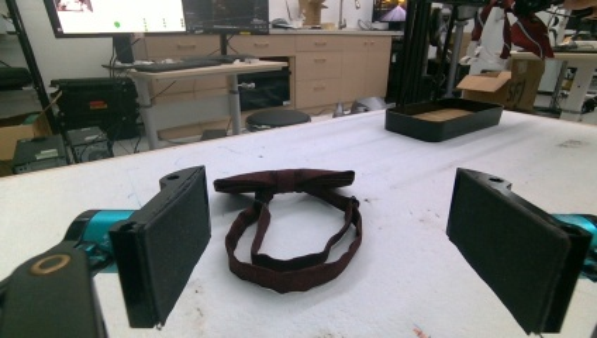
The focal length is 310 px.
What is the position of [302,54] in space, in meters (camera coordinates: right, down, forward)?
(0.030, -1.083, 2.881)

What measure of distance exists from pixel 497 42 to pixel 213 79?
2.069 metres

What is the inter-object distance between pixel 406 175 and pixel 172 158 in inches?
10.82

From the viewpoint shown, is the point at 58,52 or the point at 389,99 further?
the point at 389,99

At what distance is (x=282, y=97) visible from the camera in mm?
2956

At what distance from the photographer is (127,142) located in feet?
7.696

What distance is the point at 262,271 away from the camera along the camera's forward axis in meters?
0.175

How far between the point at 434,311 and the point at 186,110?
1.907 m

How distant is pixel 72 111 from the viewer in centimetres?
218.9

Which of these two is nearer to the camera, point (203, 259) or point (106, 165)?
point (203, 259)

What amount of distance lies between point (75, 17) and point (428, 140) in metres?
1.562

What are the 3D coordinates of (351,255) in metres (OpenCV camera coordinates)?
(0.034, 0.056, 0.196)

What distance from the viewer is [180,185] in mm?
83

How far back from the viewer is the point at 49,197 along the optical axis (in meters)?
0.284

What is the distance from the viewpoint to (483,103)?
1.759ft

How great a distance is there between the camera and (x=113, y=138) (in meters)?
2.365

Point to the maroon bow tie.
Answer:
(293,217)
